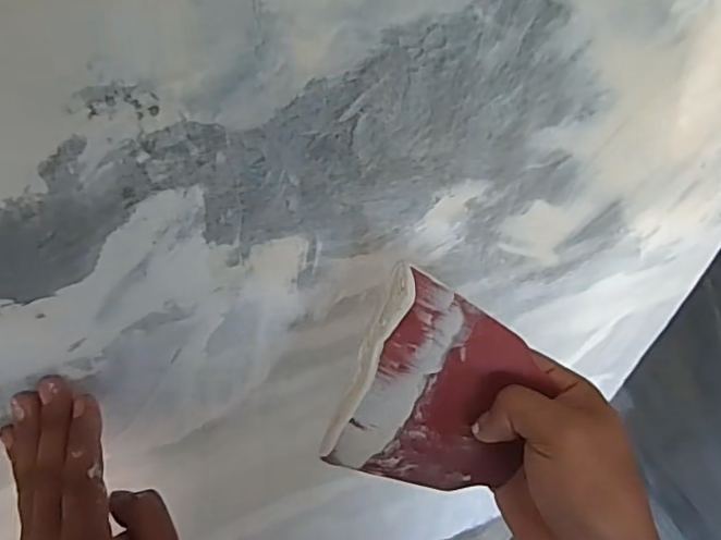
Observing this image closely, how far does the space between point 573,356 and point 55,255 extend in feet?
1.75

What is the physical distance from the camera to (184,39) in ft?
0.78

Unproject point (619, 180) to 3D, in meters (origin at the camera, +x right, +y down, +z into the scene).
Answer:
(0.187, -0.065, 0.443)

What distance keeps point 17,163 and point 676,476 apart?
4.330 ft

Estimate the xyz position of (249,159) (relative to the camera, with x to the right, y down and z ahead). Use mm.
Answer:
(-53, -53, 291)

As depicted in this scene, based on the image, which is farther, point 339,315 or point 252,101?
point 339,315

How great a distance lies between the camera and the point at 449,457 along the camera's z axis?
346 millimetres

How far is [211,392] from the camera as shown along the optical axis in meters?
0.42

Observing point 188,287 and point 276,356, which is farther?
point 276,356

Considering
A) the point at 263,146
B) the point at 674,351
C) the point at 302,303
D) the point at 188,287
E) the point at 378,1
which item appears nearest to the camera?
the point at 378,1

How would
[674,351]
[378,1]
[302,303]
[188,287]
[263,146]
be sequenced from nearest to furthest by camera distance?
[378,1] → [263,146] → [188,287] → [302,303] → [674,351]

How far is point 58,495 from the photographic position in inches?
12.88

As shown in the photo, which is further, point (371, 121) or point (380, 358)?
point (380, 358)

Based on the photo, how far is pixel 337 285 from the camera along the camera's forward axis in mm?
392

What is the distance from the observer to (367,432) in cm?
35.2

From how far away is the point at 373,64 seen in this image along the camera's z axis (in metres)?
0.28

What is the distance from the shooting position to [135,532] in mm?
353

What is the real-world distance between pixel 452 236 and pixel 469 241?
1.8 cm

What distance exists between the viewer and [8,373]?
0.32 m

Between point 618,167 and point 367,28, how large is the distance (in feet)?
0.79

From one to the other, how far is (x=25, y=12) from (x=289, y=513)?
1.933 feet

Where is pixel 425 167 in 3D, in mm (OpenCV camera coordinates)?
(37, -58, 346)

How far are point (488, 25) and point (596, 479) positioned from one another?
0.22 metres
